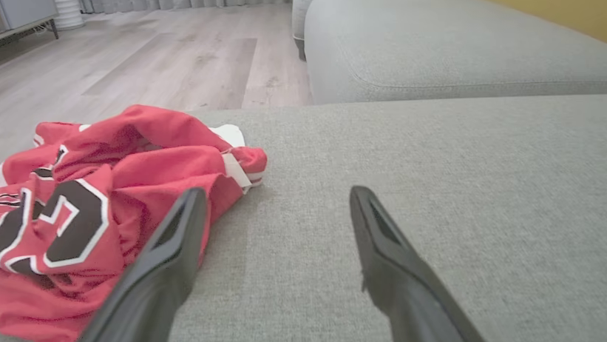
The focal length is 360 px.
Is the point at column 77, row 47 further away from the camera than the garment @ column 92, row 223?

Yes

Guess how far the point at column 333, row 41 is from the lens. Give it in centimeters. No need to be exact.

Depth: 87 centimeters.

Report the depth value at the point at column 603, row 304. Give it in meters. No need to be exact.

The point at column 603, row 304 sits about 0.19 meters away.

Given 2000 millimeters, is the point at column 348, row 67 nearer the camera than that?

Yes

